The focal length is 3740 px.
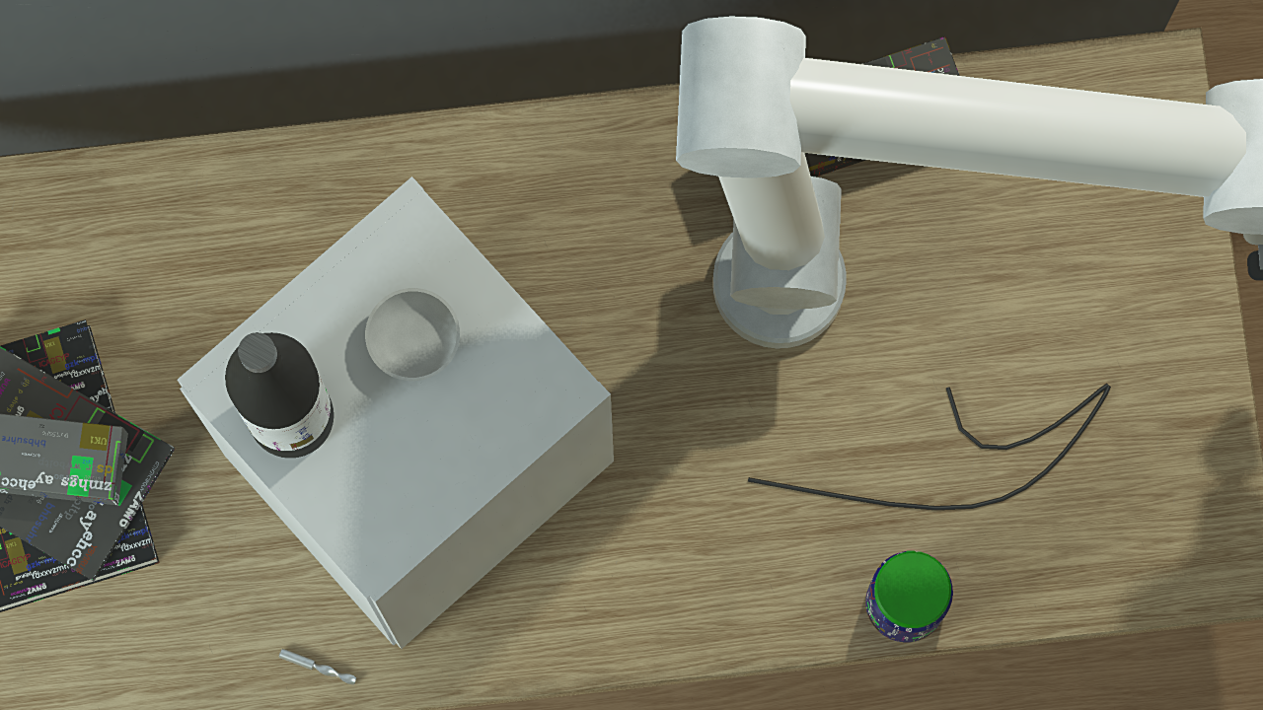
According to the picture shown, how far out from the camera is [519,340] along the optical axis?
3317mm

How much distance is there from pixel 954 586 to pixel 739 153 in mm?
811

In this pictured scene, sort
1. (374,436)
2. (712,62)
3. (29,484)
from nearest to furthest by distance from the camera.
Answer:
(712,62) → (374,436) → (29,484)

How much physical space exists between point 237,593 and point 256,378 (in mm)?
635

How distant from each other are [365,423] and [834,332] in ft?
1.927

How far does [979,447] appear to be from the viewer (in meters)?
3.664

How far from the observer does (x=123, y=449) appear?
3612 millimetres

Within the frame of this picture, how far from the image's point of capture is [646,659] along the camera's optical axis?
11.902ft

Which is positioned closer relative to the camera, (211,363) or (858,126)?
(858,126)

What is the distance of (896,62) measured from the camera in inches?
141.28

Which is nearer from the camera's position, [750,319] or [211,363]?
[211,363]

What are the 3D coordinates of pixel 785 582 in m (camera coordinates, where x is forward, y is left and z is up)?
(3.642, -0.150, -0.222)

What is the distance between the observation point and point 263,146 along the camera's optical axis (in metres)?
3.726

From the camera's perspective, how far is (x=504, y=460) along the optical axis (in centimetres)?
329.6

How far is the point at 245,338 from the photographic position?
3.011 metres

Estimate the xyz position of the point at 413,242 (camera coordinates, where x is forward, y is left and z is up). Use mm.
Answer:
(3334, 194, 101)

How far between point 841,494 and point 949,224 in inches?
11.56
